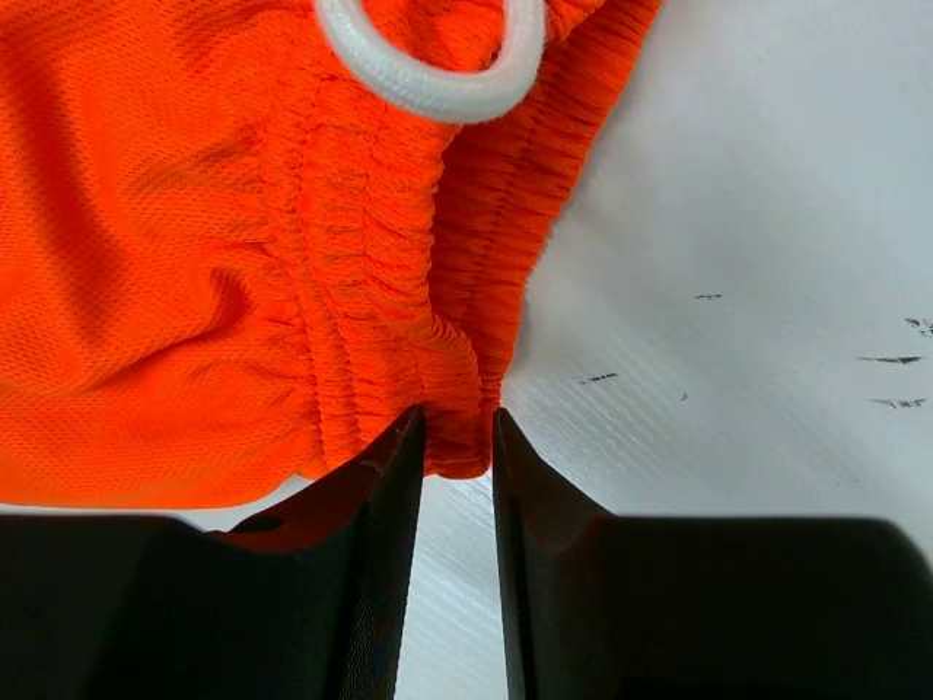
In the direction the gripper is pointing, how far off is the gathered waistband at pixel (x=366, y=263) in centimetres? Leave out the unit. 1.9
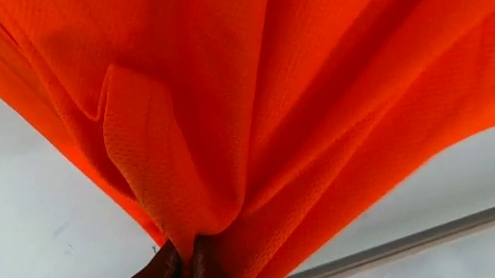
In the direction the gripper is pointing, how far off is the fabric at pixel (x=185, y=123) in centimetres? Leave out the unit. 3.6
